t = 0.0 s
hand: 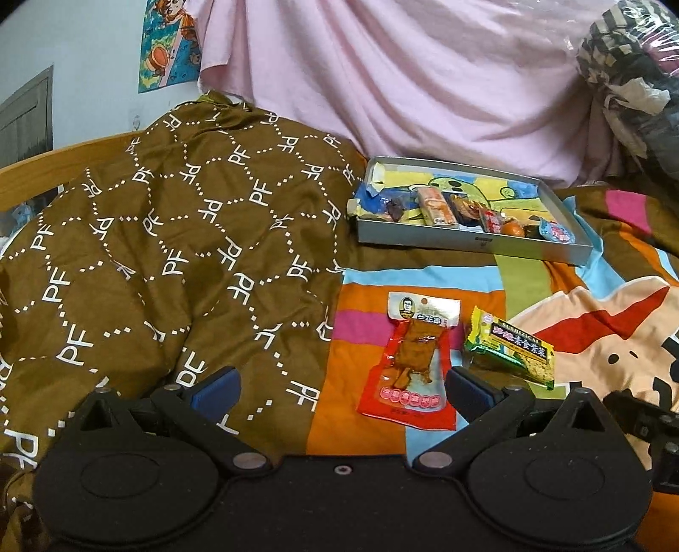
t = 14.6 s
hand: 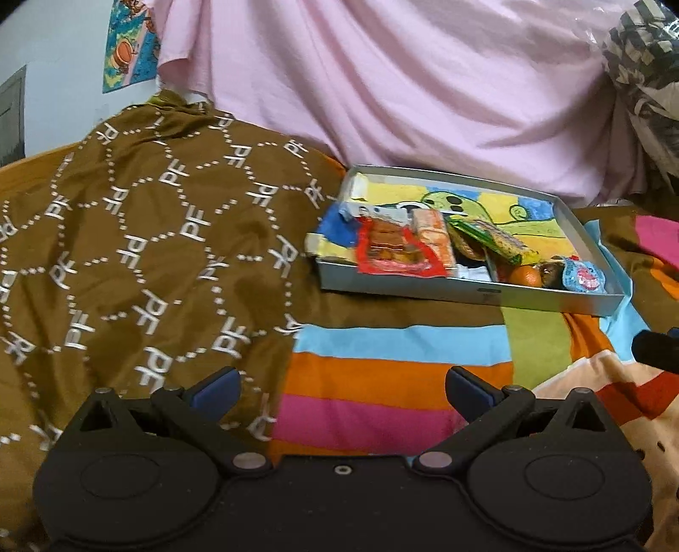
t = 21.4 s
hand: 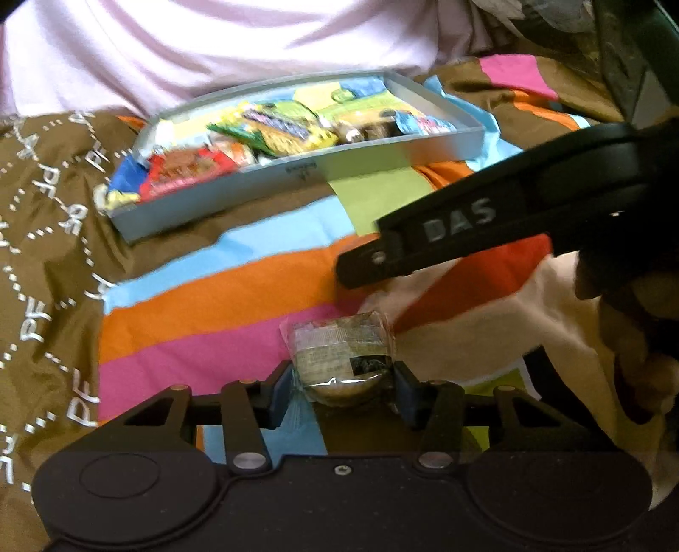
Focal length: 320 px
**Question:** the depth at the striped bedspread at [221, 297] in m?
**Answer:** 0.188 meters or so.

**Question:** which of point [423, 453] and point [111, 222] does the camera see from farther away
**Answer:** Point [111, 222] is deeper.

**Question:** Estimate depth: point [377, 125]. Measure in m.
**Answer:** That's 0.269 meters.

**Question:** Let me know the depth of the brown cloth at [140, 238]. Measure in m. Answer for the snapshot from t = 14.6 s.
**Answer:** About 0.260 meters.

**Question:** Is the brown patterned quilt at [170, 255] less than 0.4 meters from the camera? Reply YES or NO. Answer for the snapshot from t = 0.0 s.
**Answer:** YES

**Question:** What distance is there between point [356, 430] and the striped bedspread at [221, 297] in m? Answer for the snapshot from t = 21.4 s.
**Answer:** Best guess: 0.113 meters.

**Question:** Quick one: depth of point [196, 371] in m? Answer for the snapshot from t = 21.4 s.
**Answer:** Its depth is about 0.164 meters.

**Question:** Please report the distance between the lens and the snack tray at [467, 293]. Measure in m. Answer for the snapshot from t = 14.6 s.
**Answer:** I'd say 0.291 meters.

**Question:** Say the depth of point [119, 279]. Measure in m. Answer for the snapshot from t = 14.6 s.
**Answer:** 0.234 meters, roughly.

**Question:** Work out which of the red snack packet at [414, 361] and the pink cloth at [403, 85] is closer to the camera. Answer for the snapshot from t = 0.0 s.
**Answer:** Pretty sure it's the red snack packet.

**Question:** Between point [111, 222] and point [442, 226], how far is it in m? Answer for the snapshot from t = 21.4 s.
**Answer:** Just about 0.279 meters.

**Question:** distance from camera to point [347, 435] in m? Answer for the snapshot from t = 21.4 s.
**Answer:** The camera is 0.146 meters from point [347, 435].

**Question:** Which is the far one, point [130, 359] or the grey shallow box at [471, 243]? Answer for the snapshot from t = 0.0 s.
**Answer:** It's the grey shallow box at [471, 243].

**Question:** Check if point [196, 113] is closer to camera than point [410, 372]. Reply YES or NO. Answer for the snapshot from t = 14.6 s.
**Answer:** NO

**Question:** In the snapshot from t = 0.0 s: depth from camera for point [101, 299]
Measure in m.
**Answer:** That's 0.195 meters.

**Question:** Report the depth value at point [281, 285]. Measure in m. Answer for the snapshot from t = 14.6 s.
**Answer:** It's roughly 0.284 meters from the lens.

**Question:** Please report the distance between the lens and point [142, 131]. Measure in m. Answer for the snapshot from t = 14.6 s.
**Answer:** Roughly 0.306 meters from the viewpoint.

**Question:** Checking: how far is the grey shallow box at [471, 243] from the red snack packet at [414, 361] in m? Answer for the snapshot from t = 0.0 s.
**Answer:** My estimate is 0.193 meters.

